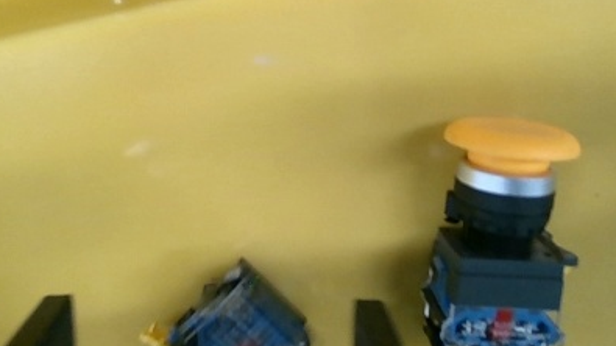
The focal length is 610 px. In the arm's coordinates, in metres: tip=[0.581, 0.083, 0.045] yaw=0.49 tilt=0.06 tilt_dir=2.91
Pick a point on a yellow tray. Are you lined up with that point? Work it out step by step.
Yellow tray: pixel (109, 109)
Where the gripper would land: (231, 270)
Offset right in the image ≈ -0.041 m
Offset up in the image ≈ 0.055 m
Image right, in the arm's axes = (cos(yaw), sin(yaw)) = (cos(0.49), sin(0.49)) = (0.882, 0.471)
Image up, in the arm's axes = (-sin(yaw), cos(yaw)) = (-0.471, 0.882)
Move = offset right × image right + offset up × image up = -0.041 × (0.882, 0.471) + 0.055 × (-0.471, 0.882) = (-0.062, 0.029) m
Goal = tip + move = (0.581, 0.083) + (-0.062, 0.029) = (0.519, 0.112) m
Distance to move = √((-0.062)² + 0.029²) = 0.068 m
Lined up (within 0.02 m)? 0.068 ≥ 0.02, so no
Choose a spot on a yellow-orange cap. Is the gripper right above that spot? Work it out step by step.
Yellow-orange cap: pixel (520, 148)
Where the gripper would land: (231, 270)
Offset right in the image ≈ 0.087 m
Offset up in the image ≈ 0.046 m
Image right, in the arm's axes = (cos(yaw), sin(yaw)) = (cos(0.49), sin(0.49)) = (0.882, 0.471)
Image up, in the arm's axes = (-sin(yaw), cos(yaw)) = (-0.471, 0.882)
Move = offset right × image right + offset up × image up = 0.087 × (0.882, 0.471) + 0.046 × (-0.471, 0.882) = (0.055, 0.082) m
Goal = tip + move = (0.581, 0.083) + (0.055, 0.082) = (0.636, 0.165) m
Distance to move = √(0.055² + 0.082²) = 0.099 m
Lined up (within 0.02 m)? 0.099 ≥ 0.02, so no
